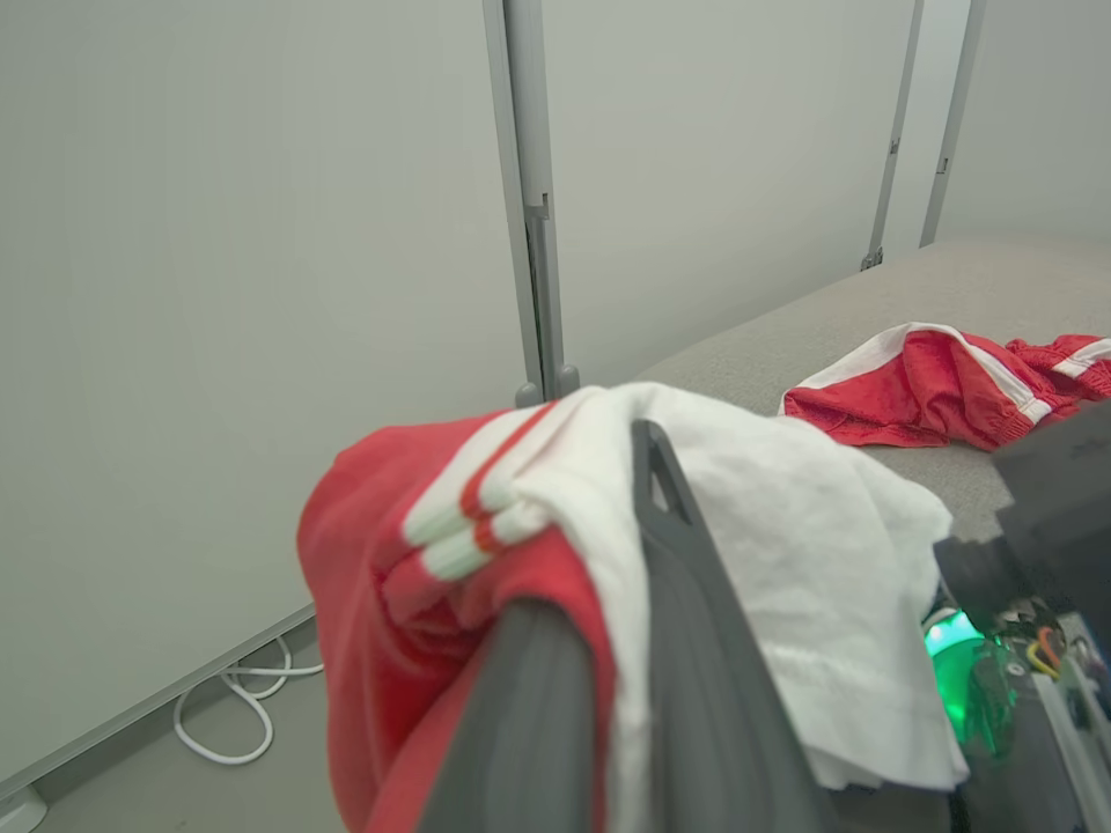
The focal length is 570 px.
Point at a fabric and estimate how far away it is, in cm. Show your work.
Pixel: (932, 385)
Edge pixels: (963, 440), (968, 333)
Size in pixels = √((968 - 963)² + (440 - 333)²) = 107 px
True size ≈ 8.7 cm
Depth = focal length × true size / size in pixels = 570 × 8.7 / 107 = 46.3 cm
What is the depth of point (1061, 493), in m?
0.085
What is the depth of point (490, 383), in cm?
79.3
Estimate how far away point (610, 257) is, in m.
0.874
